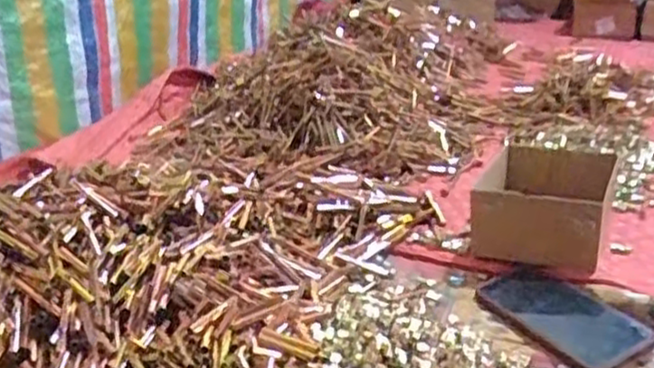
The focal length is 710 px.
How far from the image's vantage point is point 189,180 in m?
0.775

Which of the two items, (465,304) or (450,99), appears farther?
(450,99)

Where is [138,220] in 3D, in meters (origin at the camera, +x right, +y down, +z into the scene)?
(-0.191, 0.037, 0.722)

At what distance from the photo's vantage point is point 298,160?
36.54 inches

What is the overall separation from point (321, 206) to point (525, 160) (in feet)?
0.798

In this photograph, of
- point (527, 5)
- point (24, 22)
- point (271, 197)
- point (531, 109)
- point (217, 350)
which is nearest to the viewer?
point (217, 350)

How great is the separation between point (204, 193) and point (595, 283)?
0.396 metres

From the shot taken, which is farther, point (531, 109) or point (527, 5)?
point (527, 5)

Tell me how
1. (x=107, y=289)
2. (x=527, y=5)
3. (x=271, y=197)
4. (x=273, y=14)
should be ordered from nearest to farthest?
(x=107, y=289)
(x=271, y=197)
(x=273, y=14)
(x=527, y=5)

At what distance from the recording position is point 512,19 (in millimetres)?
1694

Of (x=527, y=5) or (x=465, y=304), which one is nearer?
(x=465, y=304)

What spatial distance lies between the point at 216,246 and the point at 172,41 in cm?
69.0

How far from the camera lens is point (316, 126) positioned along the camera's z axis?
3.157ft

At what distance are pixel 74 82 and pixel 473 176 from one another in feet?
2.070

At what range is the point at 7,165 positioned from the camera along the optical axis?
3.321ft

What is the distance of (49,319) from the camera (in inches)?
23.57

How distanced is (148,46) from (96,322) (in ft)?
2.381

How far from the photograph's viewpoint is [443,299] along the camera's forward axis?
683 mm

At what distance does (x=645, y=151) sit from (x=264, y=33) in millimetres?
805

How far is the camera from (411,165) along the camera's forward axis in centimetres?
93.7

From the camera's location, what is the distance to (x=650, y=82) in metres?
1.252

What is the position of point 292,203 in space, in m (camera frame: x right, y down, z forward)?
(-0.040, 0.023, 0.834)

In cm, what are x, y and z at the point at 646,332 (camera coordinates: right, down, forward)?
(26.2, 12.2, 58.2)
